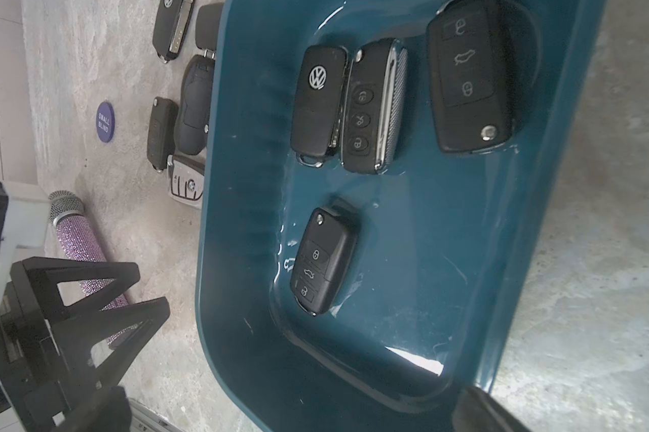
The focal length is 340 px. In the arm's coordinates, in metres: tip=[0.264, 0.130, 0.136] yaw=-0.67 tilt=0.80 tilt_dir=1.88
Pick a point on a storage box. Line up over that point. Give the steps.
Storage box: pixel (222, 251)
Spot straight below the gripper: (435, 296)
Error right in the picture ~ -0.113 m
Error up in the picture ~ 0.017 m
Picture right, in the arm's axes = (cos(yaw), sin(yaw)) = (cos(-0.67), sin(-0.67)) = (0.784, -0.621)
Picture up, in the arm's axes = (-sin(yaw), cos(yaw)) = (0.621, 0.784)
Move = error right * picture right + error up * picture up = -0.113 * (0.784, -0.621) + 0.017 * (0.621, 0.784) = (-0.078, 0.084) m
Target = tip + move = (0.264, 0.130) + (-0.078, 0.084) = (0.186, 0.214) m
Distance to move = sqrt((-0.078)**2 + 0.084**2) = 0.115 m
Lined up before moving (within 0.02 m)? 0.115 >= 0.02, so no
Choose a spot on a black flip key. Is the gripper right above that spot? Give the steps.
Black flip key: pixel (316, 105)
Spot straight below the gripper: (435, 296)
Error right in the picture ~ -0.067 m
Error up in the picture ~ 0.102 m
Picture right, in the arm's axes = (cos(yaw), sin(yaw)) = (cos(-0.67), sin(-0.67)) = (0.784, -0.621)
Picture up, in the arm's axes = (-sin(yaw), cos(yaw)) = (0.621, 0.784)
Move = error right * picture right + error up * picture up = -0.067 * (0.784, -0.621) + 0.102 * (0.621, 0.784) = (0.011, 0.122) m
Target = tip + move = (0.264, 0.130) + (0.011, 0.122) = (0.275, 0.252) m
Distance to move = sqrt(0.011**2 + 0.122**2) = 0.122 m
Lined up (within 0.02 m)? 0.122 >= 0.02, so no
